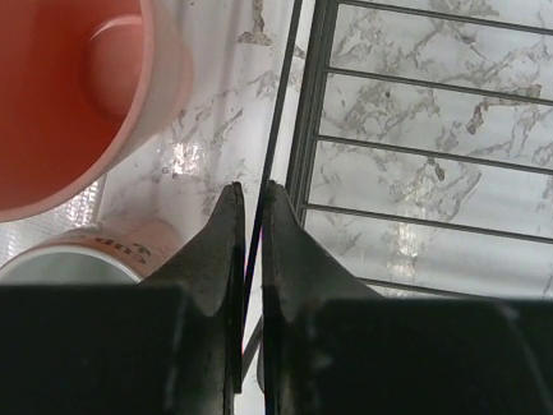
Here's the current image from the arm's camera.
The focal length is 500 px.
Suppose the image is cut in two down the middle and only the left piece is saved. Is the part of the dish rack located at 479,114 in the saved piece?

No

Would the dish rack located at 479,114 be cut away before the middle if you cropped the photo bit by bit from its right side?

Yes

